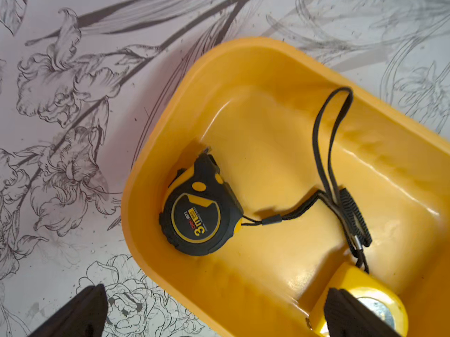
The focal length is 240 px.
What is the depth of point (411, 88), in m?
0.194
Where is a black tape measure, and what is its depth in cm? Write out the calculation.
Position in the image: (201, 216)
Edges: (177, 176), (219, 247)
Span in pixels = sqrt((219 - 177)**2 + (247 - 176)**2) = 82 px
Actual span ~ 6.1 cm
Depth = focal length * actual span / span in pixels = 240 * 6.1 / 82 = 17.9 cm
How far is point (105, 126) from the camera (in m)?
0.233
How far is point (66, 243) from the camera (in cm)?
24.0
